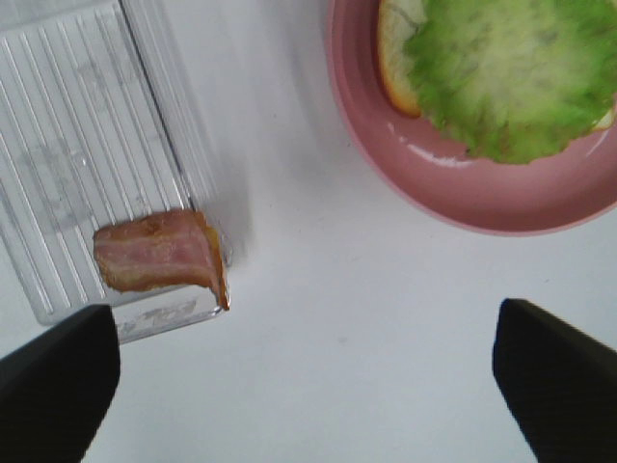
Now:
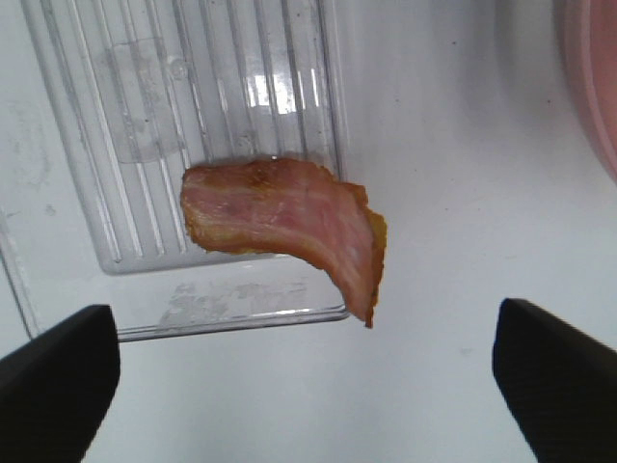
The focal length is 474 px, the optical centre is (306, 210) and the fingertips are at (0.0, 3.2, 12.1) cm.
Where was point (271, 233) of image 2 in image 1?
[169, 269]
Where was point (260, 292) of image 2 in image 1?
[161, 313]
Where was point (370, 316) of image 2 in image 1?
[225, 300]
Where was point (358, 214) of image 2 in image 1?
[201, 230]
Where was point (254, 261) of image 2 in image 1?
[158, 295]
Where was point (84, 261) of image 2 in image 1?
[23, 319]
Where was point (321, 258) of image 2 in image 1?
[206, 279]
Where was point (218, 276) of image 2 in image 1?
[130, 309]
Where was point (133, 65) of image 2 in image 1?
[46, 161]
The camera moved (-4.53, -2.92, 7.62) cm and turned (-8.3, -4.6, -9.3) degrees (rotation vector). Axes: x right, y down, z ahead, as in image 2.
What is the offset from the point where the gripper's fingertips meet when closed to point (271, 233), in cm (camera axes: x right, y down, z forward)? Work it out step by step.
Same point in image 1: (169, 269)
Lens distortion: small
With the camera's turn undone = (169, 269) rotated by (8.3, 4.6, 9.3) degrees = (208, 181)
Shift in x = 208 − 271 = -63 px
Pixels from centre = 208 − 306 = -98 px
Depth = (focal length × move right − pixels from centre × move ahead) / shift = (474 × (-4.53) − (-98) × 7.62) / (-63) = (-2147.22 − (-746.76)) / (-63) = -1400.46 / (-63) = 22.2 cm
Right of the camera = (x − centre x) × depth / focal length = (271 − 306) × 22.2 / 474 = -1.6 cm
Down from the camera = (y − centre y) × depth / focal length = (233 − 210) × 22.2 / 474 = 1.1 cm
From the fingertips = (right, down, depth) − fingertips = (-1.6, 1.1, 22.2) − (0.0, 3.2, 12.1) = (-1.6, -2.1, 10.1) cm
Between the fingers? no
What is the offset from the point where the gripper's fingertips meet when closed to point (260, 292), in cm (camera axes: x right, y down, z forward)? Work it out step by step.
Same point in image 1: (161, 313)
Lens distortion: small
With the camera's turn undone = (161, 313) rotated by (8.3, 4.6, 9.3) degrees = (195, 221)
Shift in y = 221 − 292 = -71 px
Pixels from centre = 221 − 210 = 11 px
Depth = (focal length × move down − pixels from centre × move ahead) / shift = (474 × (-2.92) − 11 × 7.62) / (-71) = (-1384.08 − 83.82) / (-71) = -1467.9 / (-71) = 20.7 cm
Right of the camera = (x − centre x) × depth / focal length = (260 − 306) × 20.7 / 474 = -2.0 cm
Down from the camera = (y − centre y) × depth / focal length = (292 − 210) × 20.7 / 474 = 3.6 cm
From the fingertips = (right, down, depth) − fingertips = (-2.0, 3.6, 20.7) − (0.0, 3.2, 12.1) = (-2.0, 0.4, 8.6) cm
Between the fingers? no
